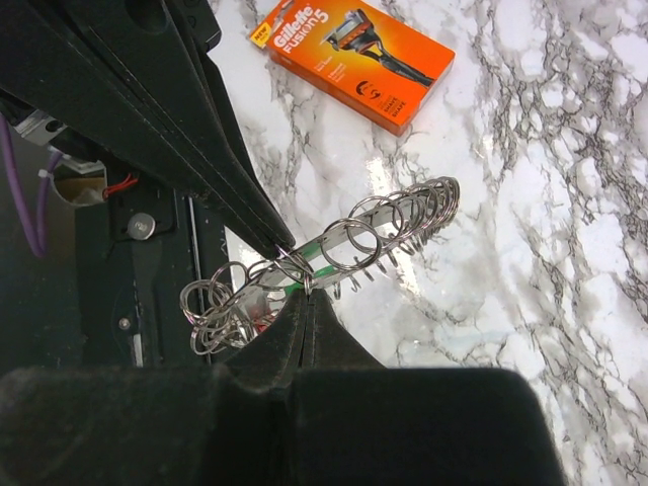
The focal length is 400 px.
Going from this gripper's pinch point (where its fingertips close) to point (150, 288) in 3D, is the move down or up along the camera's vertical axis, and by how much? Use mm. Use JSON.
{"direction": "down", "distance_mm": 24}

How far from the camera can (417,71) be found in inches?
15.85

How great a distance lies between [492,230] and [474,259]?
0.114 ft

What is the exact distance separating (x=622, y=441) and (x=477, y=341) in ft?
0.466

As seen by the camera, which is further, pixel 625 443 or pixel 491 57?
pixel 491 57

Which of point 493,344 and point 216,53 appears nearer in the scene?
point 493,344

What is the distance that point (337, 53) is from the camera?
41.7 cm

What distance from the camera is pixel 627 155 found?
387mm

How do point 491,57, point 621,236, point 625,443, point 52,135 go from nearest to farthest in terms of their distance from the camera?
point 52,135 < point 625,443 < point 621,236 < point 491,57

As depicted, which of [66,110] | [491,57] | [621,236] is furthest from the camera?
[491,57]

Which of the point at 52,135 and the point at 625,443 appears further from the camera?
the point at 625,443

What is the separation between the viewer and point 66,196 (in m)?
0.437

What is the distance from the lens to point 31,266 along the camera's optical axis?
1.392ft

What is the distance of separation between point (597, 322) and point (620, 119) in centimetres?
20.6

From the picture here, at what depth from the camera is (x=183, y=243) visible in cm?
41.4

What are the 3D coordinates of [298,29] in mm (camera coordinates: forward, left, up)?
(428, 31, 233)

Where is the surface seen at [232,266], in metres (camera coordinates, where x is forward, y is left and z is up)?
(0.405, 0.096, -0.022)

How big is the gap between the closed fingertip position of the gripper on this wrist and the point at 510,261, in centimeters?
29.2

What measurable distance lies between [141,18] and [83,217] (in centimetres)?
40.6

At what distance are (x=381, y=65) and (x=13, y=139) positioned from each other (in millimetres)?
428

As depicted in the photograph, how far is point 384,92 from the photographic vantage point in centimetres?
40.2

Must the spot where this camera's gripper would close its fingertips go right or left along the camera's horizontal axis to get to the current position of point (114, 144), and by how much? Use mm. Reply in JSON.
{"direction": "left", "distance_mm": 47}

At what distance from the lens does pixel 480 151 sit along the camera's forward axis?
1.322ft

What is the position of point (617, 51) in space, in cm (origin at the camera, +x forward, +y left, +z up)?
(41.1, -30.4, 20.3)

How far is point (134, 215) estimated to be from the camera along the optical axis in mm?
419

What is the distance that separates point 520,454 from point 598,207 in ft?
1.421

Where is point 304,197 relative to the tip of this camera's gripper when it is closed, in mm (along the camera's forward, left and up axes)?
(262, 17, 68)
